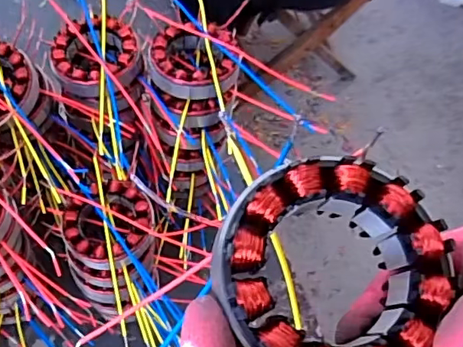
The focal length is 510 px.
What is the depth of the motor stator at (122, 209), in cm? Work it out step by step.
Endpoints: (62, 224), (153, 224)
Real size ≈ 8.8 cm
Size in pixels = 153 − 62 = 91 px
Distance from the camera = focal length × real size ÷ size in pixels = 510 × 8.8 ÷ 91 = 49.3 cm
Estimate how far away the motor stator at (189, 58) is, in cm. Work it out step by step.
Endpoints: (147, 68), (238, 69)
Real size ≈ 8.8 cm
Size in pixels = √((238 − 147)² + (69 − 68)²) = 91 px
Distance from the camera = focal length × real size ÷ size in pixels = 510 × 8.8 ÷ 91 = 49.3 cm
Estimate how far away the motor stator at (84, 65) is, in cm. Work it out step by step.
Endpoints: (48, 56), (141, 56)
Real size ≈ 9.3 cm
Size in pixels = 141 − 48 = 93 px
Distance from the camera = focal length × real size ÷ size in pixels = 510 × 9.3 ÷ 93 = 51.0 cm
